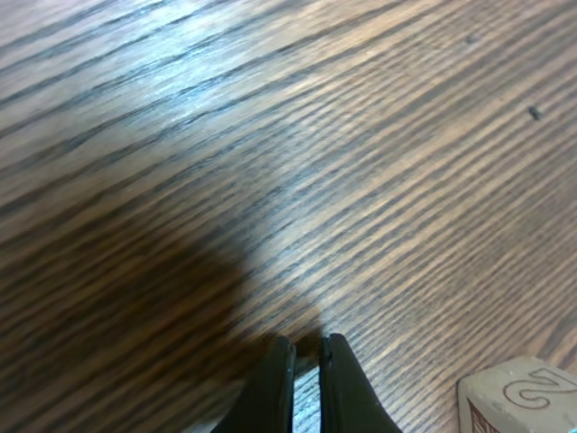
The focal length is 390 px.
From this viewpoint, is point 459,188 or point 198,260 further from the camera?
point 459,188

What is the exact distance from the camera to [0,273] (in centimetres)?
7.7

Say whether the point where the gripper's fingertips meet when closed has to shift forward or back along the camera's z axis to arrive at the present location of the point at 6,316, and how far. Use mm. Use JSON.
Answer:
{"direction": "back", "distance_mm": 17}

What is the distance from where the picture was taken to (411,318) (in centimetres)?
10.8

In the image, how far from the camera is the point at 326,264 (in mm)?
98

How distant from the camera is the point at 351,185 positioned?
3.87 inches

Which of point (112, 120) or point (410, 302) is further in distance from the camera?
point (410, 302)

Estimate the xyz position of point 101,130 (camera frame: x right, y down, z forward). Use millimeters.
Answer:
(-38, -17, 80)

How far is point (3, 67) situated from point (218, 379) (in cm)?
7.8

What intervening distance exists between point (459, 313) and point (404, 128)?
0.057 metres

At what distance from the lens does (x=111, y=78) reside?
7.9cm

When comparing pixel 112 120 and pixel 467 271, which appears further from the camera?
pixel 467 271

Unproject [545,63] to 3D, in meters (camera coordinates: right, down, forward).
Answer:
(0.077, -0.046, 0.114)

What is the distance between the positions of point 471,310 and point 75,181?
4.33 inches

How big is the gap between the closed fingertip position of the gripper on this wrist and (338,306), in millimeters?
16

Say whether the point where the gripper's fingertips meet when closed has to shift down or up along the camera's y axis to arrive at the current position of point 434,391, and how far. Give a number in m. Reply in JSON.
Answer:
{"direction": "down", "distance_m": 0.018}

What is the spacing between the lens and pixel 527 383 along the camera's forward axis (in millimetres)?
110

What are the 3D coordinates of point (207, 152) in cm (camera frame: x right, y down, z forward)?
(-1.8, -1.4, 8.6)

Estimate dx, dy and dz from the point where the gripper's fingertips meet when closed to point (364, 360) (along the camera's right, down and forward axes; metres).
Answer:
(0.019, 0.005, 0.010)

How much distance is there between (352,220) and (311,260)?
0.015 metres

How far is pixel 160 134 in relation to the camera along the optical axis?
0.083 meters

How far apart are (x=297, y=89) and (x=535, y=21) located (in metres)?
0.078

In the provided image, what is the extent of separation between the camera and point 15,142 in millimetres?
75

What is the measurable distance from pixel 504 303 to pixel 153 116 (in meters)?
0.113

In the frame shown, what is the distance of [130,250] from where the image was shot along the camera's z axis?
0.084 m
